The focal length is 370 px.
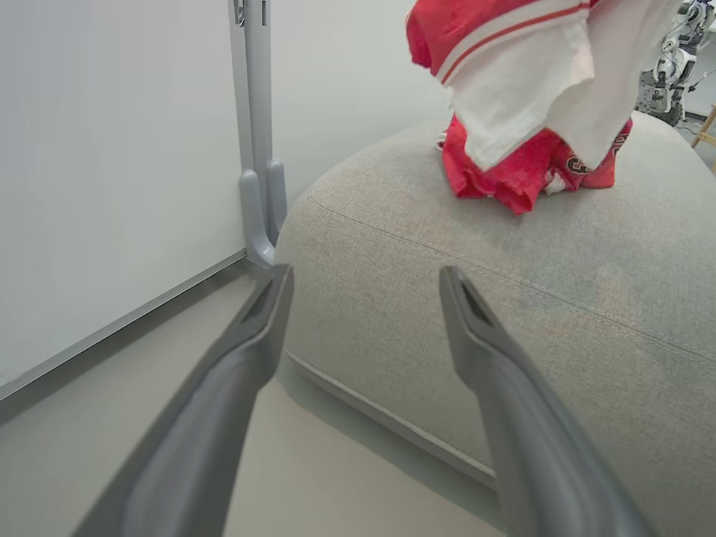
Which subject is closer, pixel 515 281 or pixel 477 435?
pixel 515 281

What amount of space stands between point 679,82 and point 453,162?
2977 millimetres

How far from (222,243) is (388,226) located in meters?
0.414

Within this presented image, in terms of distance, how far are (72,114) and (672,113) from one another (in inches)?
131.49

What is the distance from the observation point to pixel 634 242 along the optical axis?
1.084ft

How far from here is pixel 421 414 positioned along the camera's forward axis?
15.74 inches

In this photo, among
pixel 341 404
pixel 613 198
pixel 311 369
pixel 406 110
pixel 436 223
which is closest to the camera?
pixel 436 223

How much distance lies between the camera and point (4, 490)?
0.408 meters

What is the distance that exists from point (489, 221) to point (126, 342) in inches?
23.26

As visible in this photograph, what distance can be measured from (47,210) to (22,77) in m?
0.142

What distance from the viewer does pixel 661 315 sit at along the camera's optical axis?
0.930 ft

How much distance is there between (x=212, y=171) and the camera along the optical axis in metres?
0.578

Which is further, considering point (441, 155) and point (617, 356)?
point (441, 155)

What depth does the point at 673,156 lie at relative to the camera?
578mm

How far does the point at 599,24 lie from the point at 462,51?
9.8 centimetres

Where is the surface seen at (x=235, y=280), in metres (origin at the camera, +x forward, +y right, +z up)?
(0.753, -0.253, -0.024)

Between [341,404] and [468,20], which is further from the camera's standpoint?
[341,404]

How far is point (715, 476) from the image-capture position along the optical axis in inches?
10.66

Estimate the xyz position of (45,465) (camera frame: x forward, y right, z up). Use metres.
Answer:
(0.436, -0.387, -0.245)

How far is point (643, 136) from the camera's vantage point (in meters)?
0.650

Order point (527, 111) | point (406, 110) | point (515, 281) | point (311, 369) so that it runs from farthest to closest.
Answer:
point (406, 110) > point (311, 369) > point (515, 281) > point (527, 111)

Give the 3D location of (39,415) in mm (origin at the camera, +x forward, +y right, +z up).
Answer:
(484, -437, -202)

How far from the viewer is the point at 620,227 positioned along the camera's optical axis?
34.6cm
